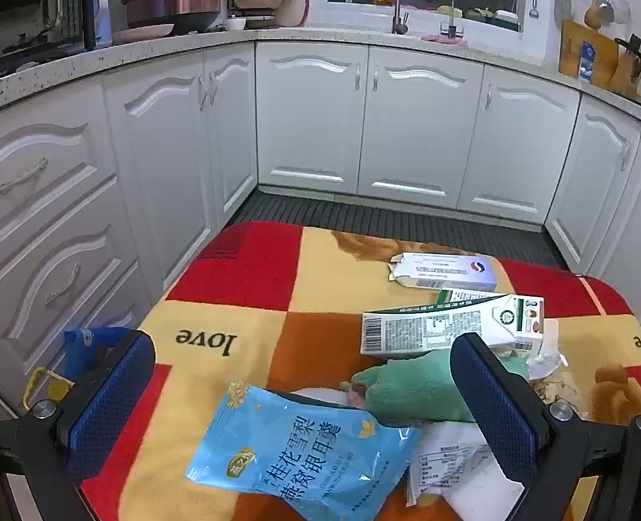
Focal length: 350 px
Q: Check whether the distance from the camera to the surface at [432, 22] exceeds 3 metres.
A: no
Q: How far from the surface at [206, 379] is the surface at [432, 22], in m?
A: 1.859 metres
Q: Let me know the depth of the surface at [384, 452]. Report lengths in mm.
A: 178 millimetres
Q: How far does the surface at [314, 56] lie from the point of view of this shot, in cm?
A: 122.0 centimetres
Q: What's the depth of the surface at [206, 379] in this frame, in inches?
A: 10.7 inches
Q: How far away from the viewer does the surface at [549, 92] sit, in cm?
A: 110.4 centimetres
